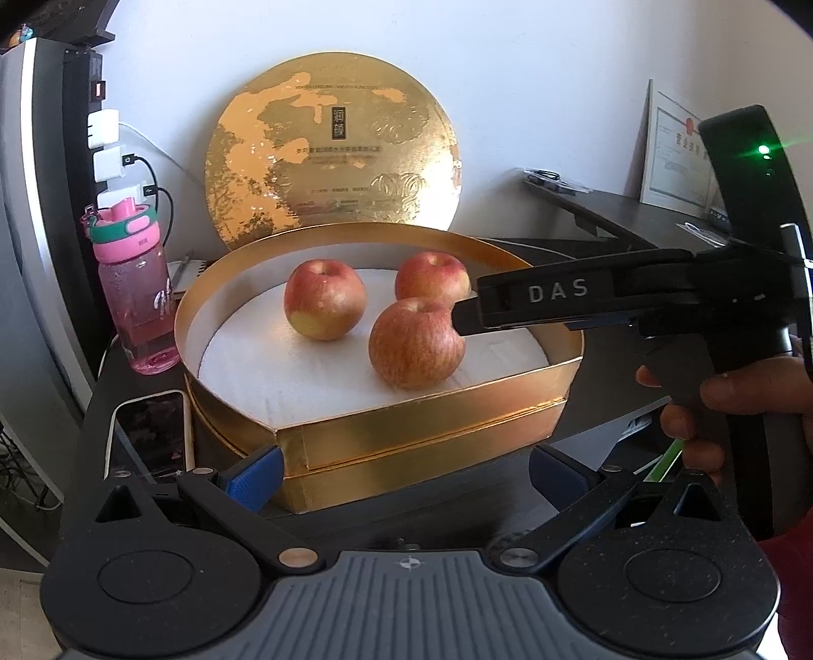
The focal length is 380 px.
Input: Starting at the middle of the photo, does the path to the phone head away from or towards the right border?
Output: Away from
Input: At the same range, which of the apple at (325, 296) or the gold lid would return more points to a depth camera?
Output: The gold lid
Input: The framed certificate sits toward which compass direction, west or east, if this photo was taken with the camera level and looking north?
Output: East
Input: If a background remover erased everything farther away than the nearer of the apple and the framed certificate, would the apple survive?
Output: Yes
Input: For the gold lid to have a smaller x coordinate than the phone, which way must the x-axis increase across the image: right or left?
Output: Left
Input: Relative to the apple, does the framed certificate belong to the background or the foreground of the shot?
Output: The background
